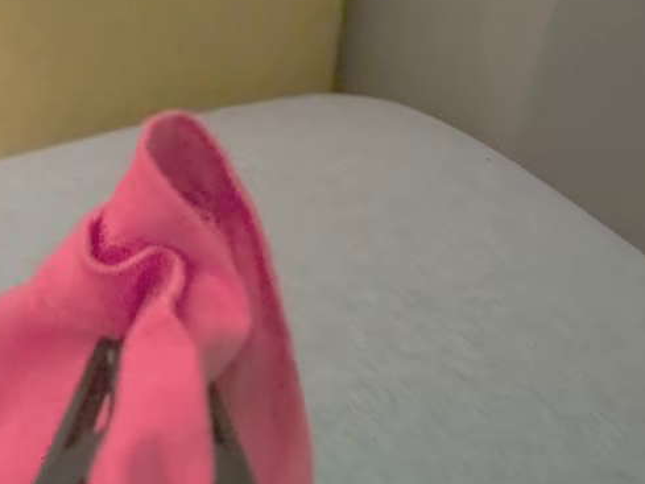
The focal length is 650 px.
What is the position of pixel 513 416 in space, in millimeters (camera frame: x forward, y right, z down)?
(240, 62, 59)

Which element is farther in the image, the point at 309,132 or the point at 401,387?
the point at 309,132

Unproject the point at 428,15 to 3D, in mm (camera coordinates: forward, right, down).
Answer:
(513, 70, -160)

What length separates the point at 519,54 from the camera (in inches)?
18.16

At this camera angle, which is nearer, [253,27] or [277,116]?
[277,116]

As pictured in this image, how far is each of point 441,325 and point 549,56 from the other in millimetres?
246

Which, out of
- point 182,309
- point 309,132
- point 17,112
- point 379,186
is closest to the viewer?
point 182,309

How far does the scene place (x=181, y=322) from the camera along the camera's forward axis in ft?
0.304

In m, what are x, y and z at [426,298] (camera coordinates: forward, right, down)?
(0.281, 0.040, 0.023)

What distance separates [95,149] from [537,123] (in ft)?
0.939

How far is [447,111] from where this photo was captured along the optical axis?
523mm

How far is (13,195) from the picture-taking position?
0.317 metres

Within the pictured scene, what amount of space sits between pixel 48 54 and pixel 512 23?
11.68 inches

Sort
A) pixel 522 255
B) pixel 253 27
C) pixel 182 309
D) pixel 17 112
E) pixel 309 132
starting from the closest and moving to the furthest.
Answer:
pixel 182 309
pixel 522 255
pixel 309 132
pixel 17 112
pixel 253 27

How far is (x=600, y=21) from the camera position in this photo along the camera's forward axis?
0.443m

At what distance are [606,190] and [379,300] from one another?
1.112 ft

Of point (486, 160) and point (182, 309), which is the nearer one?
point (182, 309)

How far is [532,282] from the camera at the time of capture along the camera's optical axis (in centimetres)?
29.6

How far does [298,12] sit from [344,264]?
0.286m

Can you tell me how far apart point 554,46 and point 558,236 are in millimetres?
166

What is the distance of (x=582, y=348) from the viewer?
26.8 centimetres

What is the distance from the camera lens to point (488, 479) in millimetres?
219

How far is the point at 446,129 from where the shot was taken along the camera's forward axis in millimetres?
410
